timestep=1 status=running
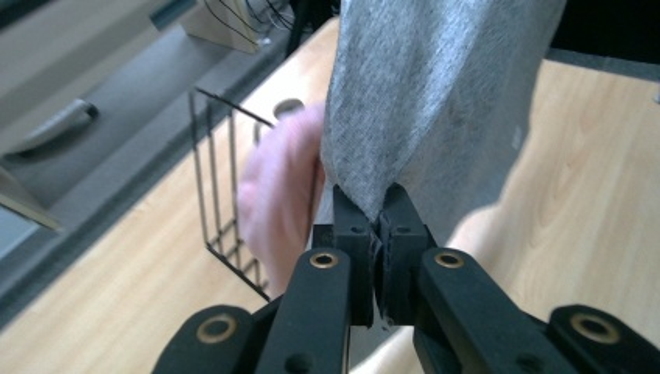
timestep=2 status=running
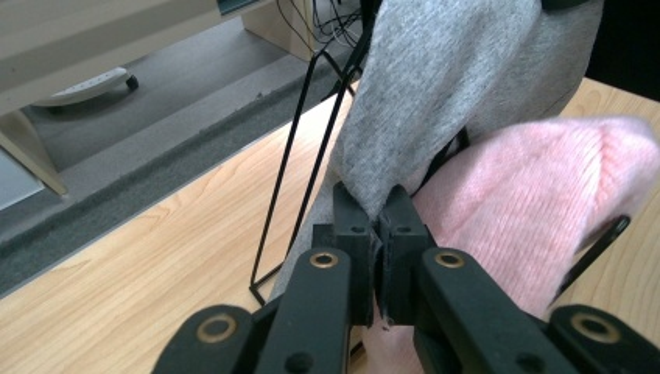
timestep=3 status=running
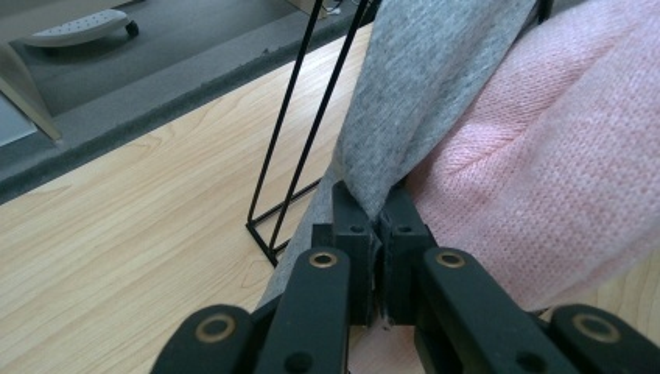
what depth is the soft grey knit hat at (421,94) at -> approx. 3.3 in
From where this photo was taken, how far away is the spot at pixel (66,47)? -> approx. 56.3 in
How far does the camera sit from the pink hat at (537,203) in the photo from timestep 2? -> approx. 3.9 in
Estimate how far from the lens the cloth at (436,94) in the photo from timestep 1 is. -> approx. 3.8 in
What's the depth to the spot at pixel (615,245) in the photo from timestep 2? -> approx. 11.3 in
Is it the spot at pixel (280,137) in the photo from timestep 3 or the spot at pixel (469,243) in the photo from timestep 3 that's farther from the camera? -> the spot at pixel (280,137) in the photo from timestep 3
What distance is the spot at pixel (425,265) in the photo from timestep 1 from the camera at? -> approx. 2.7 in
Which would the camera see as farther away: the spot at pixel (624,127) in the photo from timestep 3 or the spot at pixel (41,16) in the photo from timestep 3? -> the spot at pixel (41,16) in the photo from timestep 3
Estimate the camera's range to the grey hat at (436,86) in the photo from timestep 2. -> approx. 3.5 in
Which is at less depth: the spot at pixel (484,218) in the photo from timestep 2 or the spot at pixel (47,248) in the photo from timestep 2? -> the spot at pixel (484,218) in the photo from timestep 2
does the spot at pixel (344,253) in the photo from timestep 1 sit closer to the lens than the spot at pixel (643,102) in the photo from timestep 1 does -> yes
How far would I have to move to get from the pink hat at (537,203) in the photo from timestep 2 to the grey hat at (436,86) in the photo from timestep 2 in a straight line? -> approx. 1.9 in
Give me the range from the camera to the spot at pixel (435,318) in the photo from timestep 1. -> approx. 2.7 in
